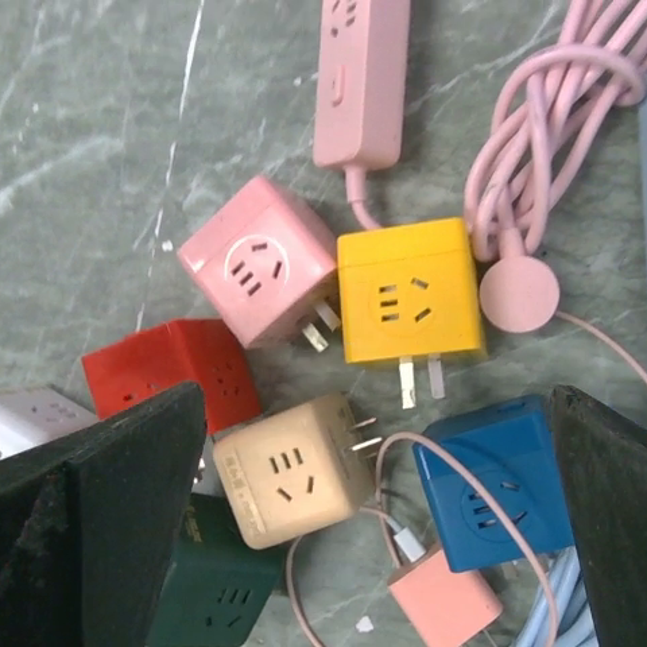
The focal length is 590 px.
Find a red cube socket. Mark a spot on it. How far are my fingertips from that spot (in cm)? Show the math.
Where the fingertips would meet: at (374, 394), depth: about 14.9 cm
Red cube socket: at (182, 351), depth: about 28.0 cm
Ahead = object depth - fingertip depth = 28.0 - 14.9 = 13.1 cm
Right of the fingertips: about -9.7 cm
Down from the fingertips: about -0.4 cm
Distance = sqrt(ahead^2 + right^2 + down^2) = sqrt(13.1^2 + (-9.7)^2 + (-0.4)^2) = 16.3 cm
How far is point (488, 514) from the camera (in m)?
0.25
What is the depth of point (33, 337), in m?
0.36
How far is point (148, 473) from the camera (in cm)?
11.5
